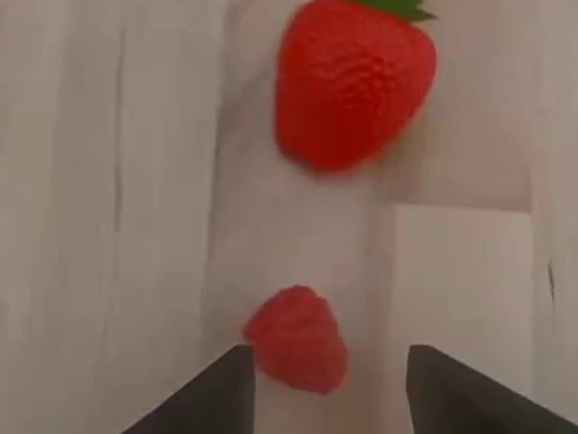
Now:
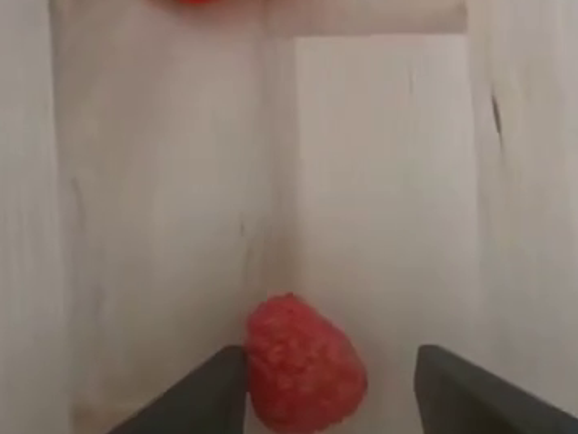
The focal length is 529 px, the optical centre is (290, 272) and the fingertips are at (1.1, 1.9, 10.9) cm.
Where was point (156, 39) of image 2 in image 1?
[292, 193]
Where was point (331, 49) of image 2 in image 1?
[423, 214]
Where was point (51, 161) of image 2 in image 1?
[200, 272]
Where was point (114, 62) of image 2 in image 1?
[258, 206]
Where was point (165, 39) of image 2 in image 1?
[299, 194]
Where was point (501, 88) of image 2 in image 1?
[555, 258]
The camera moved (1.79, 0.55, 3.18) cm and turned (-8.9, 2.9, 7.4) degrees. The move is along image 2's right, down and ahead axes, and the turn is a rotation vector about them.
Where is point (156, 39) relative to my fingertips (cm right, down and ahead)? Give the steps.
In image 1: (292, 193)
Lens distortion: small
Corrected for the turn = (292, 193) rotated by (8.9, -2.9, -7.4) degrees = (249, 108)
Disparity in x = 249 - 156 = 93 px
Pixels from centre = 249 - 290 = -41 px
Depth = (focal length * move right - pixels from centre * move ahead) / disparity = (529 * 1.79 - (-41) * 3.18) / 93 = (946.91 - (-130.38)) / 93 = 1077.29 / 93 = 11.6 cm
Right of the camera = (x - centre x) * depth / focal length = (156 - 290) * 11.6 / 529 = -2.9 cm
Down from the camera = (y - centre y) * depth / focal length = (39 - 272) * 11.6 / 529 = -5.1 cm
From the fingertips = (right, down, depth) - fingertips = (-2.9, -5.1, 11.6) - (1.1, 1.9, 10.9) = (-4.0, -7.0, 0.7) cm
If I closed now, would that point be between the fingertips? no
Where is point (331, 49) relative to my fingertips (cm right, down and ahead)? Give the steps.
In image 1: (423, 214)
Lens distortion: small
Corrected for the turn = (423, 214) rotated by (8.9, -2.9, -7.4) degrees = (385, 115)
Disparity in y = 115 - 49 = 66 px
Pixels from centre = 115 - 272 = -157 px
Depth = (focal length * move down - pixels from centre * move ahead) / disparity = (529 * 0.55 - (-157) * 3.18) / 66 = (290.95 - (-499.26)) / 66 = 790.21 / 66 = 12.0 cm
Right of the camera = (x - centre x) * depth / focal length = (331 - 290) * 12.0 / 529 = 0.9 cm
Down from the camera = (y - centre y) * depth / focal length = (49 - 272) * 12.0 / 529 = -5.1 cm
From the fingertips = (right, down, depth) - fingertips = (0.9, -5.1, 12.0) - (1.1, 1.9, 10.9) = (-0.2, -7.0, 1.1) cm
If I closed now, would that point be between the fingertips? no
